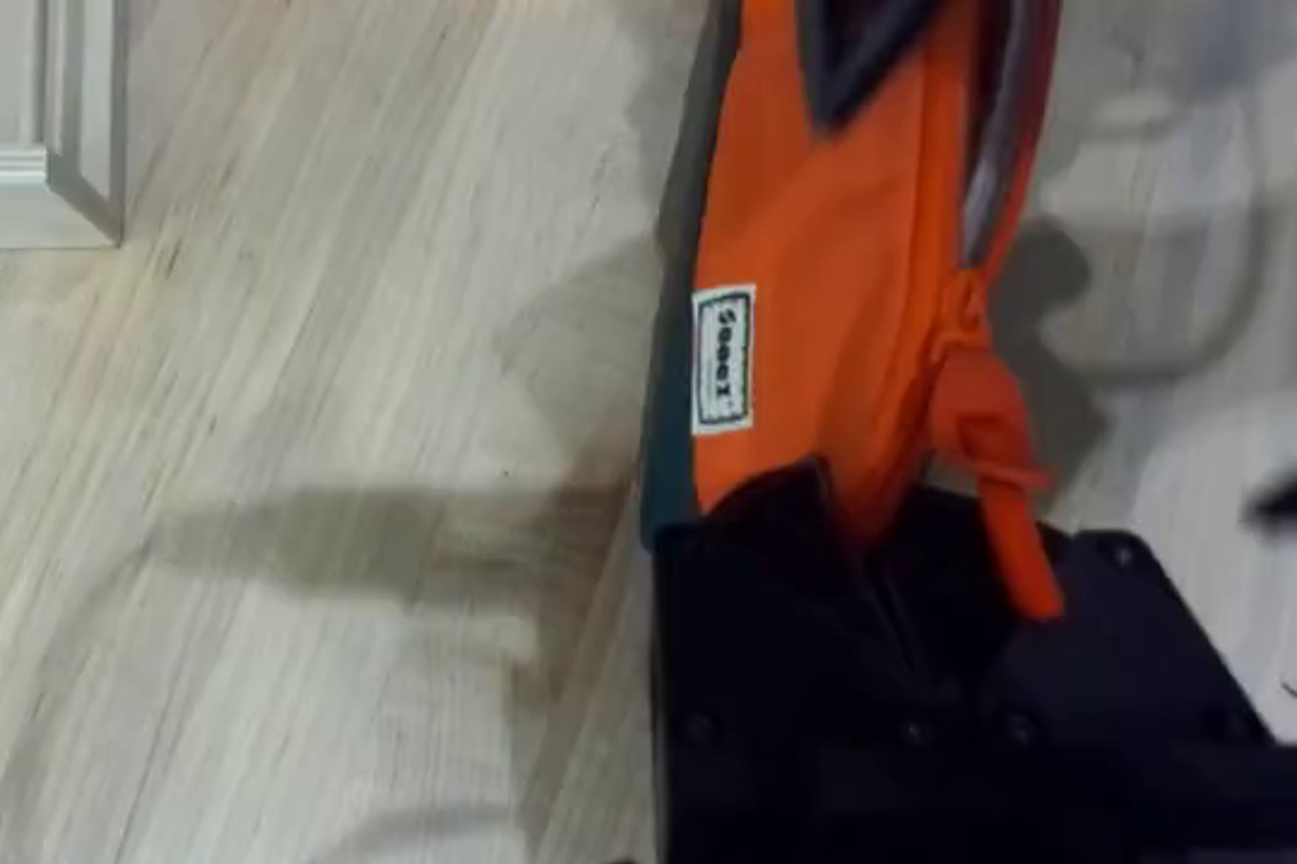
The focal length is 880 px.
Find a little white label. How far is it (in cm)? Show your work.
Position in the image: (725, 362)
Endpoints: (723, 287), (723, 432)
Size in the image = 432 − 287 = 145 px
True size ≈ 3.3 cm
Distance = focal length × true size / size in the image = 880 × 3.3 / 145 = 20.0 cm
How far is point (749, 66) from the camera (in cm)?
21.0
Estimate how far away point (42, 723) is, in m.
0.230
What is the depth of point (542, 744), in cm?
24.5
